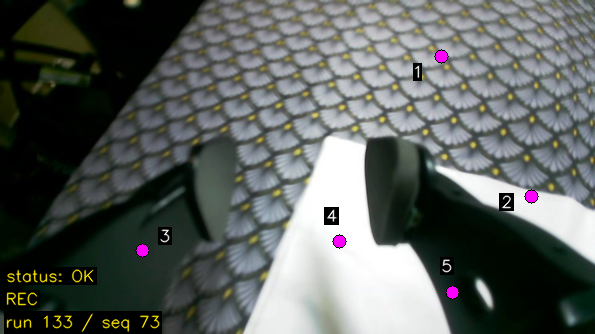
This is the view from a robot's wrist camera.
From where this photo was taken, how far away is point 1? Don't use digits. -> twenty-seven centimetres
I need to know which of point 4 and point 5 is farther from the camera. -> point 4
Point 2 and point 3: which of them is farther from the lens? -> point 2
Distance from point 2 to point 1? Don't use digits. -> sixteen centimetres
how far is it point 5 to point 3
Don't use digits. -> eight centimetres
